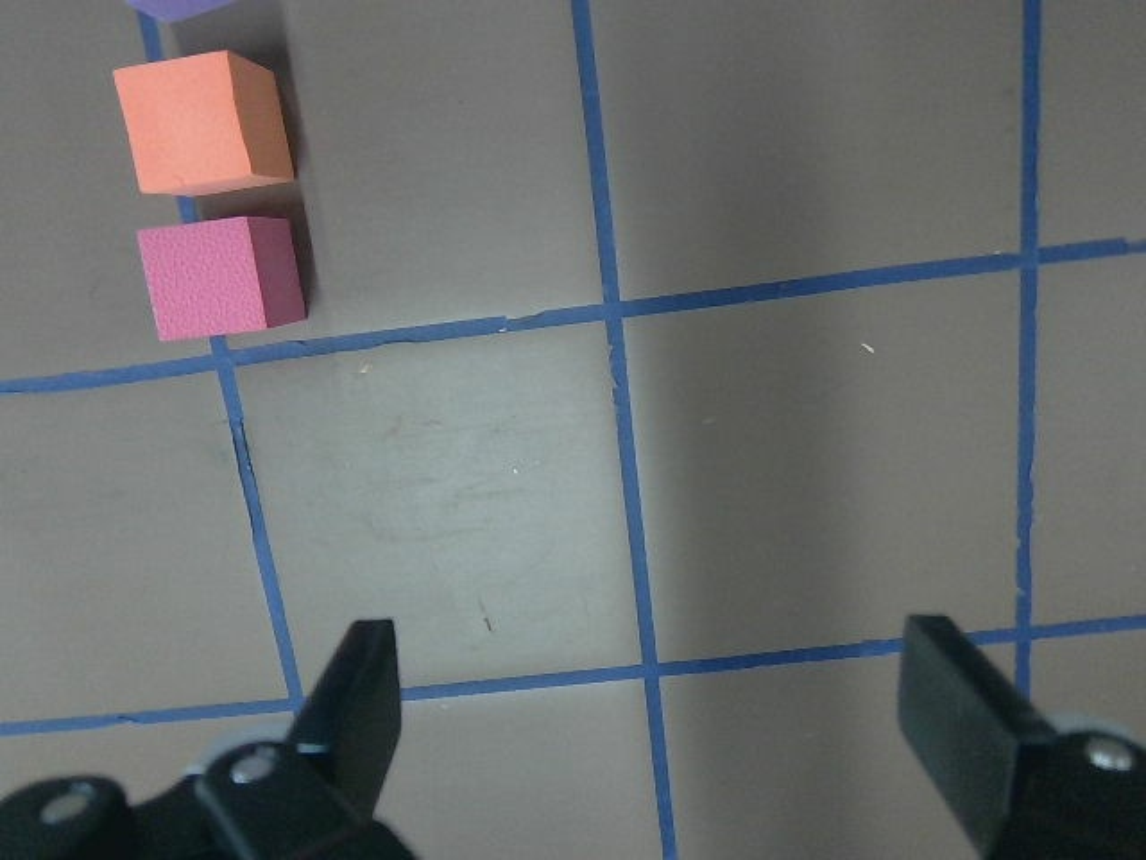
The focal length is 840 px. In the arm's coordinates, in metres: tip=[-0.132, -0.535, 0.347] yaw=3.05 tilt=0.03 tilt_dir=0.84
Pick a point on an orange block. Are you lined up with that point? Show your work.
Orange block: at (205, 115)
Spot straight below the gripper: (630, 357)
Error right in the image ≈ -0.213 m
Error up in the image ≈ 0.136 m
Image right, in the arm's axes = (cos(yaw), sin(yaw)) = (cos(3.05), sin(3.05)) = (-0.996, 0.091)
Image up, in the arm's axes = (-sin(yaw), cos(yaw)) = (-0.091, -0.996)
Move = error right * image right + error up * image up = -0.213 * (-0.996, 0.091) + 0.136 * (-0.091, -0.996) = (0.200, -0.155) m
Target = tip + move = (-0.132, -0.535) + (0.200, -0.155) = (0.068, -0.690) m
Length of the move = sqrt(0.200^2 + (-0.155)^2) = 0.253 m
Lined up (within 0.02 m)? 0.253 >= 0.02, so no
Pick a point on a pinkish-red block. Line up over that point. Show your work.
Pinkish-red block: at (221, 276)
Spot straight below the gripper: (630, 357)
Error right in the image ≈ -0.215 m
Error up in the image ≈ 0.056 m
Image right, in the arm's axes = (cos(yaw), sin(yaw)) = (cos(3.05), sin(3.05)) = (-0.996, 0.091)
Image up, in the arm's axes = (-sin(yaw), cos(yaw)) = (-0.091, -0.996)
Move = error right * image right + error up * image up = -0.215 * (-0.996, 0.091) + 0.056 * (-0.091, -0.996) = (0.209, -0.075) m
Target = tip + move = (-0.132, -0.535) + (0.209, -0.075) = (0.077, -0.610) m
Length of the move = sqrt(0.209^2 + (-0.075)^2) = 0.222 m
Lined up to begin with (within 0.02 m)? 0.222 >= 0.02, so no
